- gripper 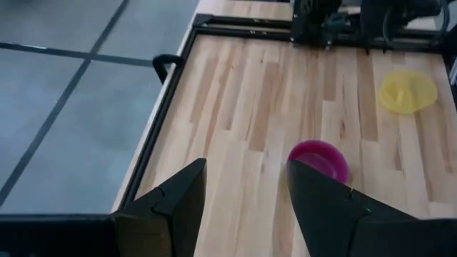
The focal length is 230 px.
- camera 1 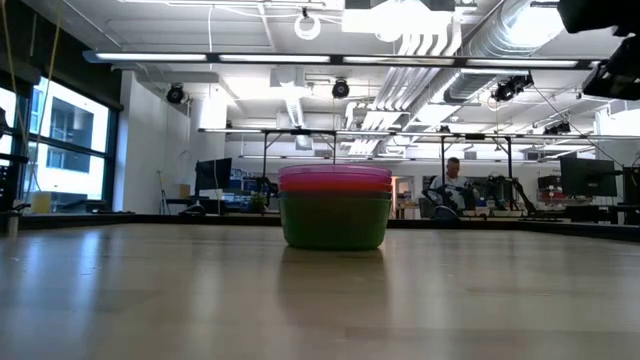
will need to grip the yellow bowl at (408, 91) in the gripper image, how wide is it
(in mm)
151

